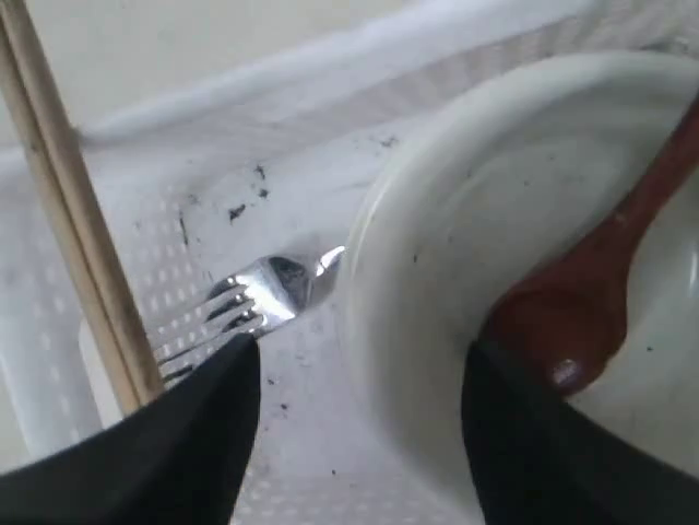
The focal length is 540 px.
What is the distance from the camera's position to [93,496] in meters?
0.057

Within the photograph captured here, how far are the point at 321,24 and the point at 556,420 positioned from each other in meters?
0.169

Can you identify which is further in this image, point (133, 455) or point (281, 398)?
point (281, 398)

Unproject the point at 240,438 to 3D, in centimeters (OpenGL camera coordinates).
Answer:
(-2.1, -3.7, -10.4)

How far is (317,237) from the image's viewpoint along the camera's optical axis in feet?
0.711

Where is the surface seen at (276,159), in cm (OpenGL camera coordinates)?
(-2.9, 3.4, -21.7)

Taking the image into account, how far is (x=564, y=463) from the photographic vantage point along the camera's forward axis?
70 millimetres

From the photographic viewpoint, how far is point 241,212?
0.224 metres

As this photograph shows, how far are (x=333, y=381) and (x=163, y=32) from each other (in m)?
0.158

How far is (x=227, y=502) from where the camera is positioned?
0.323 feet

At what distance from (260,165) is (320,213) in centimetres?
3.1

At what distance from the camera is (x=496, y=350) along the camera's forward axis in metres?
0.111

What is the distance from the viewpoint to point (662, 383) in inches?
7.23

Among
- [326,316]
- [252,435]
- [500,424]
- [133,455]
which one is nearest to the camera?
[133,455]

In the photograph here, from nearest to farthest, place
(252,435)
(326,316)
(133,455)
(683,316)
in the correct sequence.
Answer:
(133,455)
(252,435)
(683,316)
(326,316)

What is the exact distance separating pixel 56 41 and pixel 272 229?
0.125m

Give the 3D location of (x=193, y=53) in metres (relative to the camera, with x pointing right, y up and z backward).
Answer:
(-0.063, 0.077, -0.220)

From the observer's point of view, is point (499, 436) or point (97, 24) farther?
point (97, 24)

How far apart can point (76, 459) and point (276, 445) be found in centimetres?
16.9

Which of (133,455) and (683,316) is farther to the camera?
(683,316)

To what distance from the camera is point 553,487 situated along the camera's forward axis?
7.2 cm

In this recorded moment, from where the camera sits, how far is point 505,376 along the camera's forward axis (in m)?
0.097

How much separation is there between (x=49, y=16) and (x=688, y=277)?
268 millimetres
